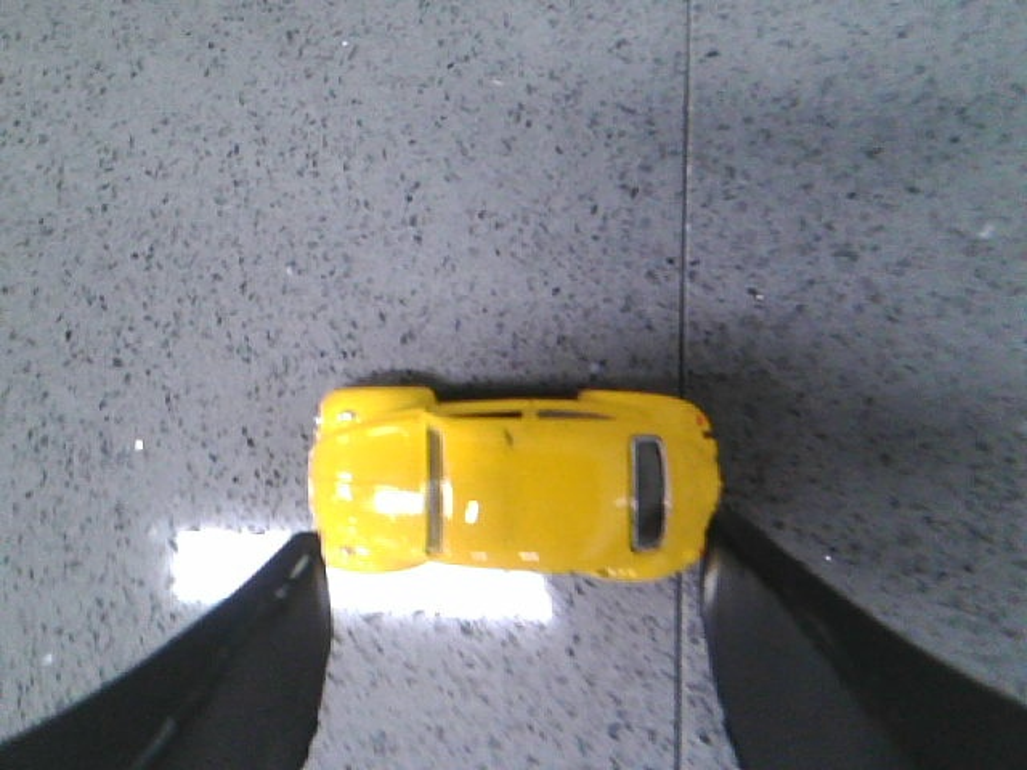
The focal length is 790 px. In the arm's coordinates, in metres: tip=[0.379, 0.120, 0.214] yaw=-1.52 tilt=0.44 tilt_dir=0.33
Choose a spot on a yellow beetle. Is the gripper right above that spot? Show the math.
Yellow beetle: at (597, 482)
Spot straight below the gripper: (562, 524)
Error right in the image ~ 0.007 m
Error up in the image ~ 0.010 m
Image right, in the arm's axes = (cos(yaw), sin(yaw)) = (cos(-1.52), sin(-1.52)) = (0.051, -0.999)
Image up, in the arm's axes = (-sin(yaw), cos(yaw)) = (0.999, 0.051)
Move = error right * image right + error up * image up = 0.007 * (0.051, -0.999) + 0.010 * (0.999, 0.051) = (0.010, -0.006) m
New position = tip + move = (0.379, 0.120) + (0.010, -0.006) = (0.389, 0.114) m
Length of the move = sqrt(0.010**2 + (-0.006)**2) = 0.012 m
Lined up (within 0.02 m)? 0.012 < 0.02, so yes
